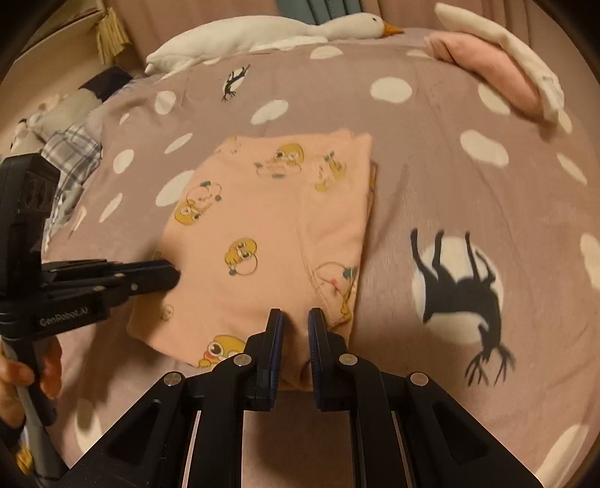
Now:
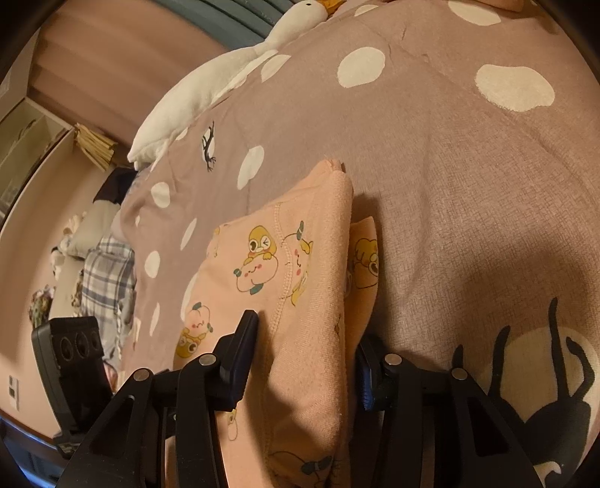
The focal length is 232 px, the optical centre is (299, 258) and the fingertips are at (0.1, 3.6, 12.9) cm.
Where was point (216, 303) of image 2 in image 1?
[230, 182]
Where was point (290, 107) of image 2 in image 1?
[324, 88]
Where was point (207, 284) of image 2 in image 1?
[221, 168]
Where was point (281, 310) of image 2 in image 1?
[306, 192]
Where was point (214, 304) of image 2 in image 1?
[228, 183]
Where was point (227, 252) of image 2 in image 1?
[247, 153]
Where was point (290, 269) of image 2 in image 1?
[313, 174]
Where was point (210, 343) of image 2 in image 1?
[217, 213]
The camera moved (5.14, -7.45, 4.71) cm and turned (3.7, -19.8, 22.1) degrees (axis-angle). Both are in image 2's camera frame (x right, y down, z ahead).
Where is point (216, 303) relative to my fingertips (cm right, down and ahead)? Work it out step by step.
Match in image 1: (230, 182)
Lens distortion: small
Without the rotation = (230, 182) rotated by (-3.7, 19.8, -22.1) degrees = (292, 216)
Disparity in y = 216 − 303 = -87 px
Pixels from centre = 216 − 258 = -42 px
Depth = (focal length × move down − pixels from centre × move ahead) / disparity = (232 × (-7.45) − (-42) × 4.71) / (-87) = (-1728.4 − (-197.82)) / (-87) = -1530.58 / (-87) = 17.6 cm
Right of the camera ≈ -6.7 cm
Down from the camera ≈ 3.6 cm
From the fingertips = (right, down, depth) − fingertips = (-6.7, 3.6, 17.6) − (0.1, 3.6, 12.9) = (-6.8, 0.0, 4.7) cm
If I closed now, would that point be between the fingertips? no
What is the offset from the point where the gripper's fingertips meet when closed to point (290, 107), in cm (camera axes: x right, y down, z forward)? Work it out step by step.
Match in image 1: (324, 88)
Lens distortion: too large to triangulate
Depth ≈ 26.0 cm
Right of the camera ≈ -1.1 cm
Down from the camera ≈ -20.0 cm
From the fingertips = (right, down, depth) − fingertips = (-1.1, -20.0, 26.0) − (0.1, 3.6, 12.9) = (-1.2, -23.6, 13.1) cm
If I closed now, would that point be between the fingertips? no
